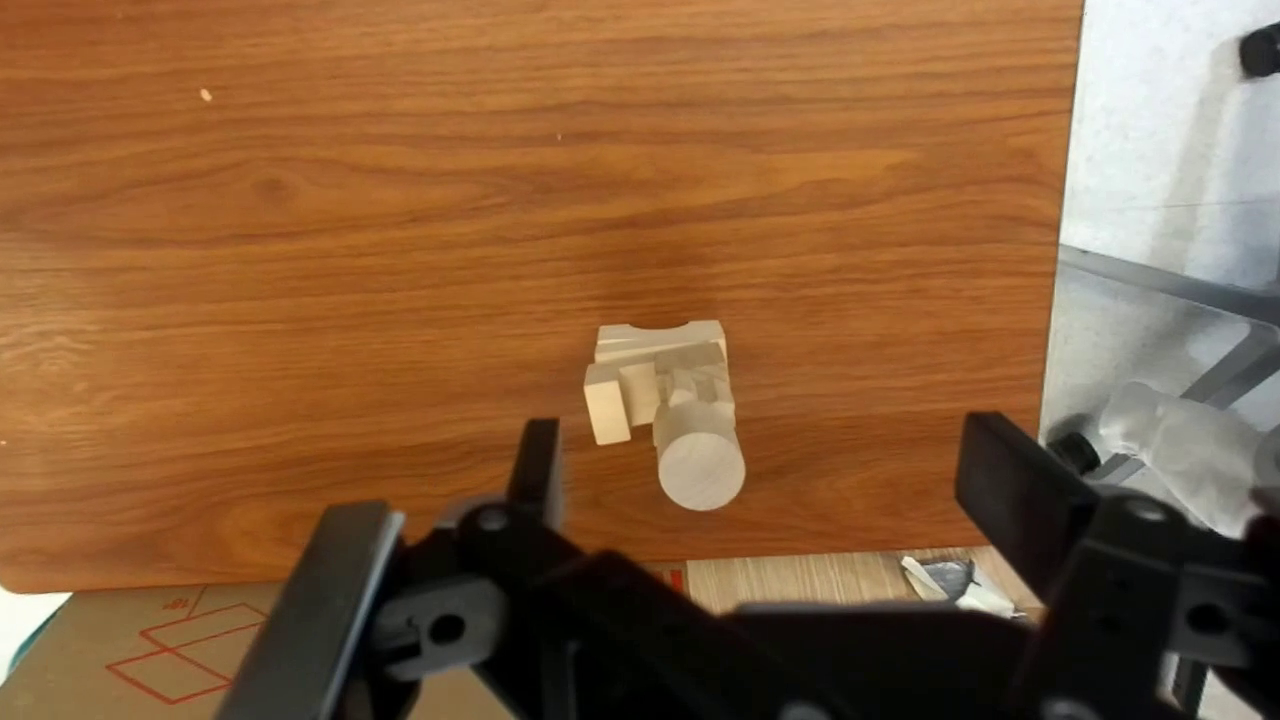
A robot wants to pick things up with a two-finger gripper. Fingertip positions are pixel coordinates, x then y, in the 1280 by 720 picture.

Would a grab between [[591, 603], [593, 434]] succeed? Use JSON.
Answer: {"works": false, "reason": "misses"}

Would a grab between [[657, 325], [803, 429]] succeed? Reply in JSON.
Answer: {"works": false, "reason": "slips"}

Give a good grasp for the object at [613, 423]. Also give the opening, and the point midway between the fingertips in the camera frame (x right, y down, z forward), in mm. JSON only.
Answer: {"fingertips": [[621, 496], [728, 333]], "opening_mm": 76, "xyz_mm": [12, 21, 274]}

